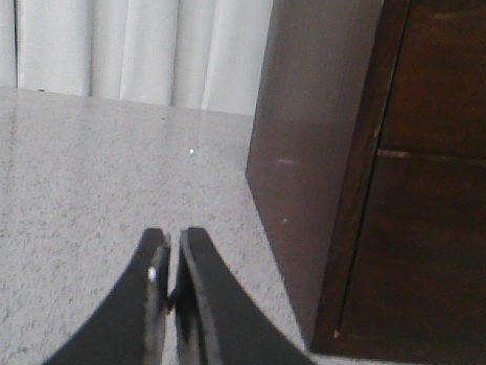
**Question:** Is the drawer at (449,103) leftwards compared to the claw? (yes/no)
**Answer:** no

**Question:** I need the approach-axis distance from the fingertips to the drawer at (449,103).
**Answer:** 13.0 centimetres

